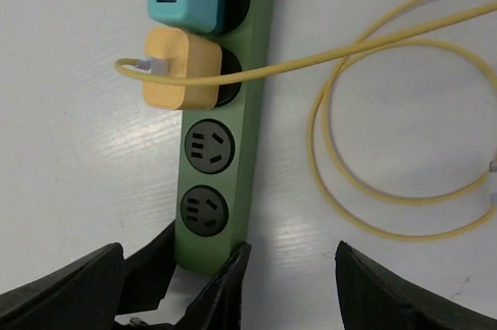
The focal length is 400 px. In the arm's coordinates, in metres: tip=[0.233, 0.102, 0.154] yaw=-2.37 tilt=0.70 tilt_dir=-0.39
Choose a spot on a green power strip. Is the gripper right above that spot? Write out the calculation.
Green power strip: pixel (220, 134)
Where the gripper would land: (302, 183)
Offset right in the picture ≈ -0.045 m
Offset up in the picture ≈ 0.035 m
Picture right, in the arm's axes = (cos(yaw), sin(yaw)) = (cos(-2.37), sin(-2.37)) = (-0.717, -0.697)
Picture up, in the arm's axes = (-sin(yaw), cos(yaw)) = (0.697, -0.717)
Move = offset right × picture right + offset up × picture up = -0.045 × (-0.717, -0.697) + 0.035 × (0.697, -0.717) = (0.057, 0.006) m
Goal = tip + move = (0.233, 0.102) + (0.057, 0.006) = (0.290, 0.108) m
Length of the move = √(0.057² + 0.006²) = 0.057 m
Lined up (within 0.02 m)? 0.057 ≥ 0.02, so no
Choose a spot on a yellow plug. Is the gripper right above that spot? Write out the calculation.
Yellow plug: pixel (191, 55)
Where the gripper would land: (302, 183)
Offset right in the picture ≈ -0.047 m
Offset up in the picture ≈ 0.079 m
Picture right, in the arm's axes = (cos(yaw), sin(yaw)) = (cos(-2.37), sin(-2.37)) = (-0.717, -0.697)
Picture up, in the arm's axes = (-sin(yaw), cos(yaw)) = (0.697, -0.717)
Move = offset right × picture right + offset up × picture up = -0.047 × (-0.717, -0.697) + 0.079 × (0.697, -0.717) = (0.089, -0.024) m
Goal = tip + move = (0.233, 0.102) + (0.089, -0.024) = (0.322, 0.078) m
Length of the move = √(0.089² + (-0.024)²) = 0.092 m
Lined up (within 0.02 m)? 0.092 ≥ 0.02, so no
